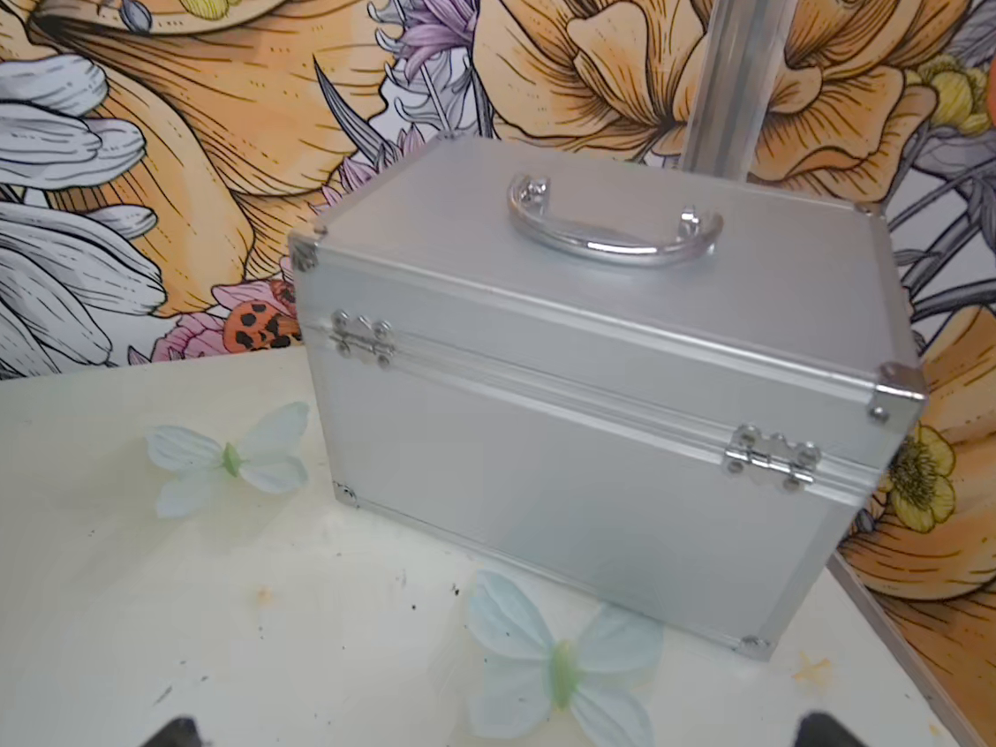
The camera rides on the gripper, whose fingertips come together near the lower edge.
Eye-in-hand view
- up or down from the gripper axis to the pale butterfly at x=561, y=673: down
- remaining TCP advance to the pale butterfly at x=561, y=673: 14.6 centimetres
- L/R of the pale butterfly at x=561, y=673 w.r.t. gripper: right
